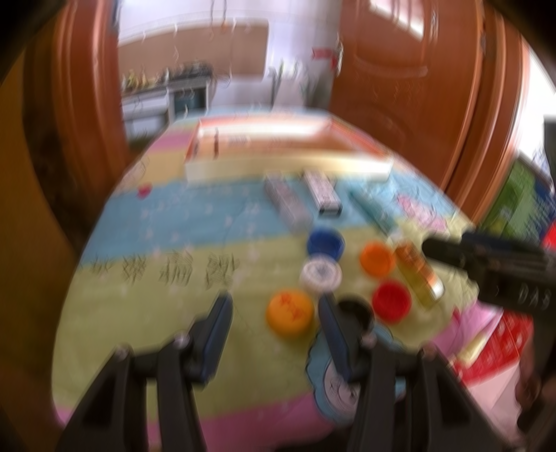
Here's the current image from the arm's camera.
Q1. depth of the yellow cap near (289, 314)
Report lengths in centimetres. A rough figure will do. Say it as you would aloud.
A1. twelve centimetres

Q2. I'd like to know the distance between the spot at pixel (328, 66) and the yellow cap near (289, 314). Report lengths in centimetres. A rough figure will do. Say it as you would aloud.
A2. one hundred ninety-four centimetres

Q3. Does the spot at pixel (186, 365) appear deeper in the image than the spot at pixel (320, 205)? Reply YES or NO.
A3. NO

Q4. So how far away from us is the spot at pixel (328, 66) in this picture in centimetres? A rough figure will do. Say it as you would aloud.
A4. one hundred twenty-seven centimetres

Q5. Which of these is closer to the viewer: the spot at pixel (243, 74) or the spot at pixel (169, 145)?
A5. the spot at pixel (169, 145)

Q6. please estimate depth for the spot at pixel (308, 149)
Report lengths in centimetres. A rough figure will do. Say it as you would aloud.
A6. thirty-three centimetres

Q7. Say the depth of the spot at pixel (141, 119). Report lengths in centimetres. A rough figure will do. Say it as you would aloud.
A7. one hundred forty-five centimetres

